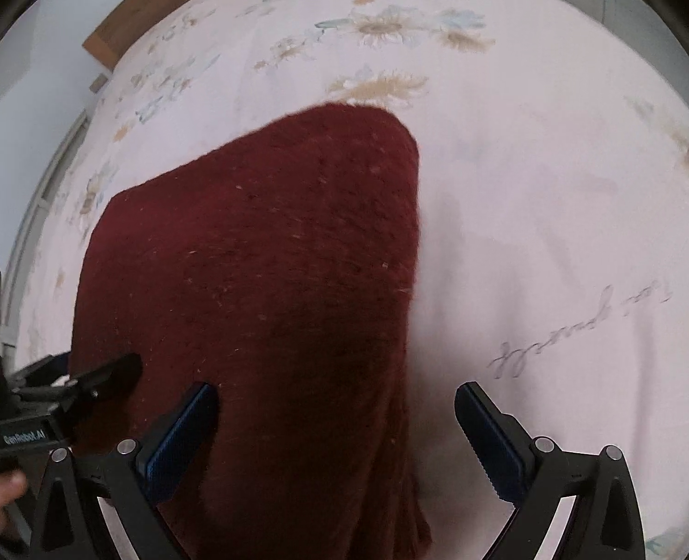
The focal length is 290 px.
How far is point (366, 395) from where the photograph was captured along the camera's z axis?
0.336 feet

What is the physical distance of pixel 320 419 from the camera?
9.9 centimetres

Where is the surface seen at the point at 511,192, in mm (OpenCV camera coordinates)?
(93, -50, 134)

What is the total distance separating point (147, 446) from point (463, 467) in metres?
0.13

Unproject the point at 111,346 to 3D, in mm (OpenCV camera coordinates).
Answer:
(-157, 41, 140)

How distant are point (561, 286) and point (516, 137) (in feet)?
0.32

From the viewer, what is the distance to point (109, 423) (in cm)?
11.8

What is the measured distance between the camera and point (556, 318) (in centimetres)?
10.9

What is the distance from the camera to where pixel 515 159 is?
13.8 centimetres

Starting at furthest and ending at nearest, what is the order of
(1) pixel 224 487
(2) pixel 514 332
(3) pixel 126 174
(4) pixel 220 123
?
(3) pixel 126 174
(4) pixel 220 123
(2) pixel 514 332
(1) pixel 224 487

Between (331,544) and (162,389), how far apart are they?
0.372ft

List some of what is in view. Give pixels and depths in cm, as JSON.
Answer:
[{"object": "bedsheet", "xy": [552, 216], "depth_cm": 12.3}]

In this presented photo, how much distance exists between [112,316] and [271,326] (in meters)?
0.13

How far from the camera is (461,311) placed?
127 mm

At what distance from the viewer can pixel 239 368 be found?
11.3cm

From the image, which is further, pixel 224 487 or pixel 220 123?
pixel 220 123

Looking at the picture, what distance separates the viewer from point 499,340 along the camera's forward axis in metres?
0.12

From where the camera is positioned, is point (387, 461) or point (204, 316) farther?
point (204, 316)
